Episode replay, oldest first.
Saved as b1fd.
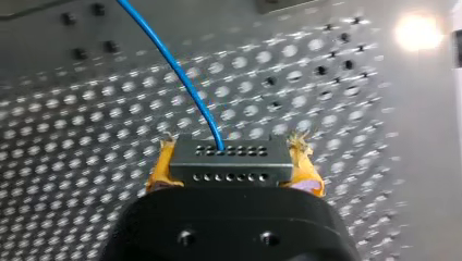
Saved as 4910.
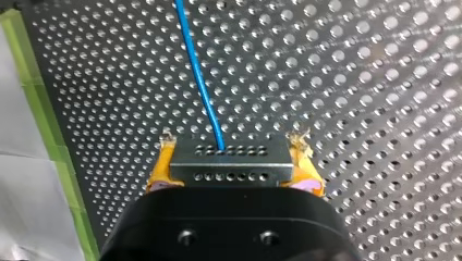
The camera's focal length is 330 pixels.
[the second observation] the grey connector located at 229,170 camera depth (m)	0.110
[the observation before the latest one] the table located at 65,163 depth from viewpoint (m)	0.322
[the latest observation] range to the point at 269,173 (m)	0.110
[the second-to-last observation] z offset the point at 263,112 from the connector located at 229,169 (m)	0.161
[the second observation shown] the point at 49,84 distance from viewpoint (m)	0.452
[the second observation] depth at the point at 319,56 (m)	0.283
